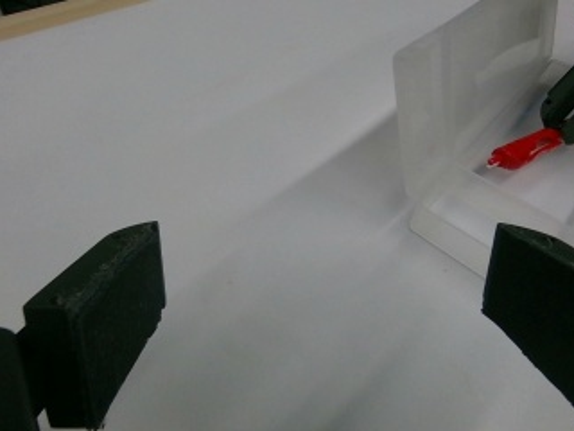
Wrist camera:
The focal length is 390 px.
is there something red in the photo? yes, there is
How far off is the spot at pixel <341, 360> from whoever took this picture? 16.2 cm
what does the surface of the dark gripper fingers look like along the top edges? scuffed and a bit rough
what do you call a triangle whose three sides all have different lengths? it's called a scalene triangle.
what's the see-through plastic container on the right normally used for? it's normally used for storing small items and keeping them together.
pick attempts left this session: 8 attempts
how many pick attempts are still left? 8 attempts
